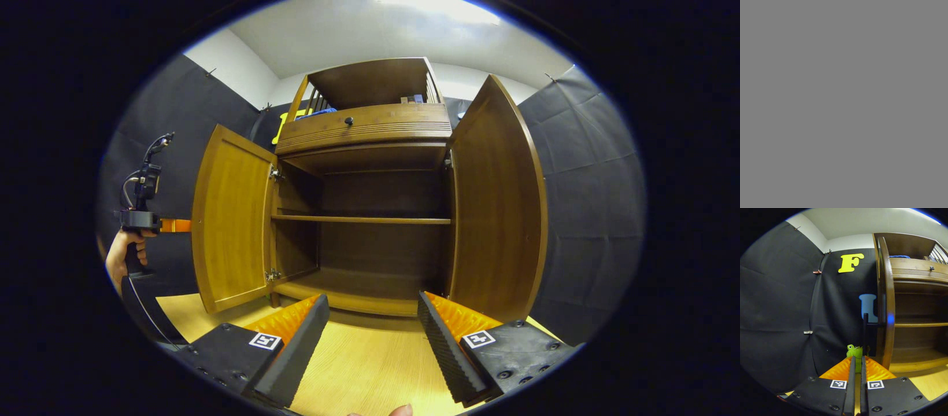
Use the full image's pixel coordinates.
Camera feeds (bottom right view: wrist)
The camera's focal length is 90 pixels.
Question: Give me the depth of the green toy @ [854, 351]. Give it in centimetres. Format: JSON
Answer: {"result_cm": 49.3}

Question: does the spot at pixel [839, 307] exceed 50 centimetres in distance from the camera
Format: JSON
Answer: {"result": true}

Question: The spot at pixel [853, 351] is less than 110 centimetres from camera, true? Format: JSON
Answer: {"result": true}

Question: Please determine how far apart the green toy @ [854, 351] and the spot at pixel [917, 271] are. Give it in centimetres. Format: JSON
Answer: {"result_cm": 60.0}

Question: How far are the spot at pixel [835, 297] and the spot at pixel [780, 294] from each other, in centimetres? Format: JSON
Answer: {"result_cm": 54.8}

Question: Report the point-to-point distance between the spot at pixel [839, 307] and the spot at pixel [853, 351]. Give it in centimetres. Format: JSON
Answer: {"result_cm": 54.9}

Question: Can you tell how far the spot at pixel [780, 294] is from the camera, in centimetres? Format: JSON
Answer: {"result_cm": 56.6}

